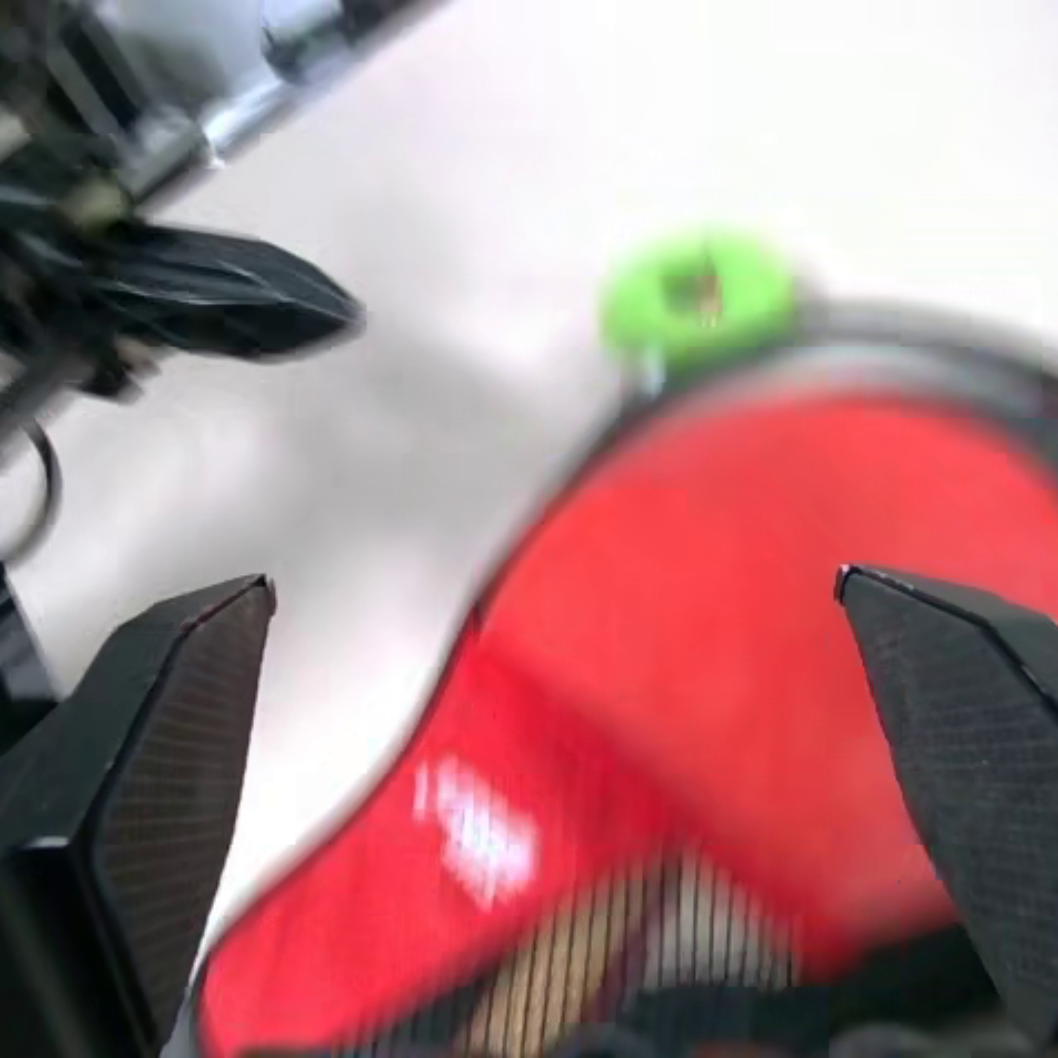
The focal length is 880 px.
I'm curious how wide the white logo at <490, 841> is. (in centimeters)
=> Approximately 1.9 cm.
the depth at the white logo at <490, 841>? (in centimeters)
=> Approximately 20.4 cm.
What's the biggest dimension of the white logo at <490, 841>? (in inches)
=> Approximately 1.5 in.
